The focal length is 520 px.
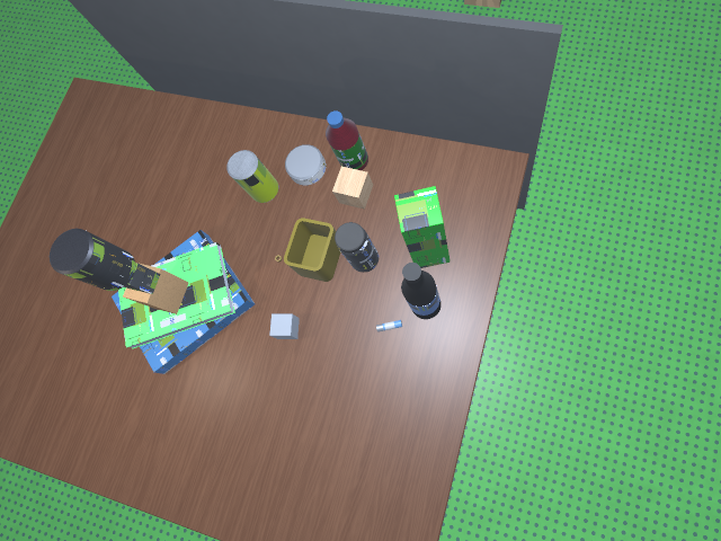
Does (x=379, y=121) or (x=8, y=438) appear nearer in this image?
(x=8, y=438)

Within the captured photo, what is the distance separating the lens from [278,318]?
40.66 inches

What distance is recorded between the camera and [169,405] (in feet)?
3.532

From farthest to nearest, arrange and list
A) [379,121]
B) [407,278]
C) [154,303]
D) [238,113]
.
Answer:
[379,121] > [238,113] > [154,303] > [407,278]

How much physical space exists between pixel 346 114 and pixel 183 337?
758 millimetres

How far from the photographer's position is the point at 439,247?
941 mm

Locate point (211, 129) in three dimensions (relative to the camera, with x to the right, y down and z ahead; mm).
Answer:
(-352, -335, 1254)

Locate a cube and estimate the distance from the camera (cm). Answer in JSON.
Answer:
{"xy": [284, 326], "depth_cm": 102.5}

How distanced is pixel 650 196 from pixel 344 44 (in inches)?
43.51

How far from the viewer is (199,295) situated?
1066mm

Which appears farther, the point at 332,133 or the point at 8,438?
the point at 8,438

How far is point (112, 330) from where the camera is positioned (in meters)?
1.154

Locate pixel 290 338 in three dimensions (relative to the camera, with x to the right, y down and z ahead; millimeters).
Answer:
(-141, 137, 1055)

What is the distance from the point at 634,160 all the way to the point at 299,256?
1.232 metres

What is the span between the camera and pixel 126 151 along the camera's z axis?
128.7cm

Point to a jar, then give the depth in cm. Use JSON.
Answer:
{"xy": [356, 247], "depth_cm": 93.7}

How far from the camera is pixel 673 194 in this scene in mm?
1601

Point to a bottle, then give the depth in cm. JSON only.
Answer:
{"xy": [420, 291], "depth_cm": 85.4}

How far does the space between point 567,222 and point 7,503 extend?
6.755ft

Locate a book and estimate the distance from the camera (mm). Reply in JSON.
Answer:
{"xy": [196, 301], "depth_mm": 1064}

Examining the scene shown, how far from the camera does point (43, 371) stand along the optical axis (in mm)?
1161
